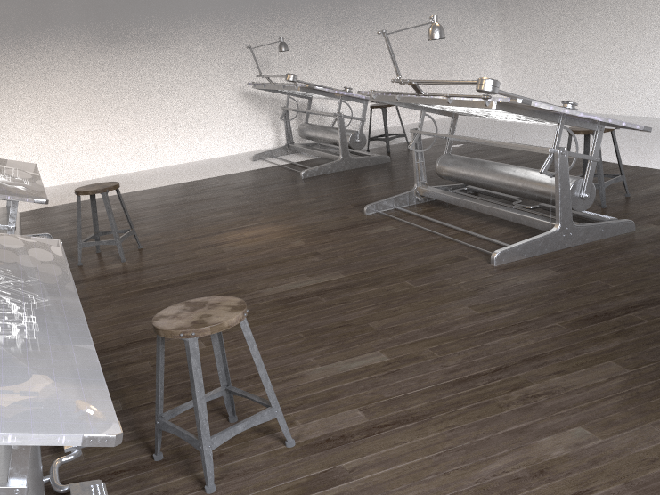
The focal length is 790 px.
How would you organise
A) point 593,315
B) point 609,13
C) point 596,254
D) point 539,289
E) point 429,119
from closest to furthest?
point 593,315 → point 539,289 → point 596,254 → point 609,13 → point 429,119

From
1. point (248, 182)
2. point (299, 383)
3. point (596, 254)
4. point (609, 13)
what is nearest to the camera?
point (299, 383)

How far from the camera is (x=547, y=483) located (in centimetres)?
232

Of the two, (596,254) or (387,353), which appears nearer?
(387,353)

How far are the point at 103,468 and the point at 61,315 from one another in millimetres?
693

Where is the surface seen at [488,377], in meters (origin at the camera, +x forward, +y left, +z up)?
(3.04, -0.61, -0.50)

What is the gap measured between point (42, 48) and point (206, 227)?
433 centimetres

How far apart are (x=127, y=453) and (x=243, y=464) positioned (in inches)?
18.1

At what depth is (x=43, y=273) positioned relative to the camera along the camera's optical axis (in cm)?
278

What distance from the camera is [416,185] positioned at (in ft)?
19.8

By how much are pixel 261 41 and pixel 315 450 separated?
814 cm

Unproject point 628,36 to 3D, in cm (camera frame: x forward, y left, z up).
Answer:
(900, -340, 240)

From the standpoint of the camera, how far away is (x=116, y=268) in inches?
210

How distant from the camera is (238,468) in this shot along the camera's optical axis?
2.62 metres

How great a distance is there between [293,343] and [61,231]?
3804mm

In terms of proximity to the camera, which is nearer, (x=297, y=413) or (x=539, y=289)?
(x=297, y=413)

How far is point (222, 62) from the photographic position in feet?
32.5

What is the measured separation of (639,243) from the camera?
4.45m

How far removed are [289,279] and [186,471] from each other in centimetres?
204

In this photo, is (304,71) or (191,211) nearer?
(191,211)

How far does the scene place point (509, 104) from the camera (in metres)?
4.25

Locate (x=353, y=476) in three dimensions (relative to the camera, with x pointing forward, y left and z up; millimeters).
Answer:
(2485, -73, -720)

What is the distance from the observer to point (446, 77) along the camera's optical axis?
36.5 ft
